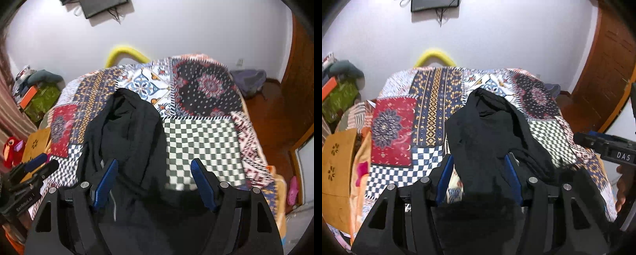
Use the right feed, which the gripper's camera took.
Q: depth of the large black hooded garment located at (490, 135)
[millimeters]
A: 247 mm.
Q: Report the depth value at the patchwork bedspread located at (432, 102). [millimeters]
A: 338 mm.
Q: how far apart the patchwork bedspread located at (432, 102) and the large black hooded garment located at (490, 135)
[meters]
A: 0.209 m.
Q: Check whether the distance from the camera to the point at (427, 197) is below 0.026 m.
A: No.
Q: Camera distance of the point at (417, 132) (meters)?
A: 0.276 m.
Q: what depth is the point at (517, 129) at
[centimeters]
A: 26.8 cm.
